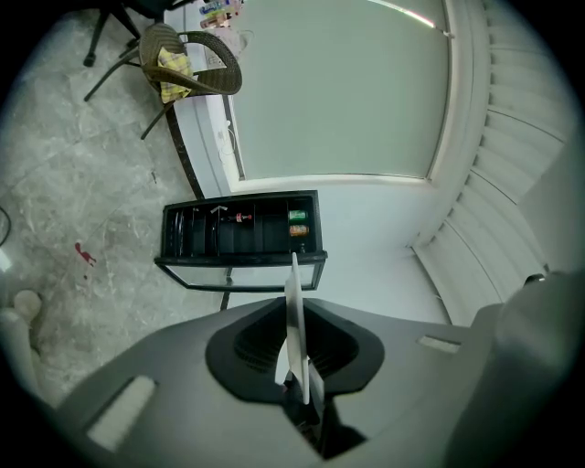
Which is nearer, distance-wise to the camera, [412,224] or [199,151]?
[199,151]

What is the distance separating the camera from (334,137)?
101.1cm

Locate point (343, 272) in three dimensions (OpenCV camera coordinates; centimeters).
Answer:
(62.9, 51.3, 164.6)

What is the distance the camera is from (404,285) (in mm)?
1448

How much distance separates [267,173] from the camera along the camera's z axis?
1.234m

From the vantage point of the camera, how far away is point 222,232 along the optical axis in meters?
0.982

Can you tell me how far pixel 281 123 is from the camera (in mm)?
938

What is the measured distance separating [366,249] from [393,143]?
4.415 ft

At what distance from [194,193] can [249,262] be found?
98.7 centimetres

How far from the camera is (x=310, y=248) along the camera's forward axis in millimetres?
757

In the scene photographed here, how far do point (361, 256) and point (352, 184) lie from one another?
1096 millimetres

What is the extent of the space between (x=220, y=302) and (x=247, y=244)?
1.012 metres

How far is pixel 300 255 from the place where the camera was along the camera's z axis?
681 mm

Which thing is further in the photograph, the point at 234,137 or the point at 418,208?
the point at 418,208

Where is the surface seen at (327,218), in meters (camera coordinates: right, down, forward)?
(0.350, -0.136, 1.374)

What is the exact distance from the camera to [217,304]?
1.356m

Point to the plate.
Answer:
[295, 301]
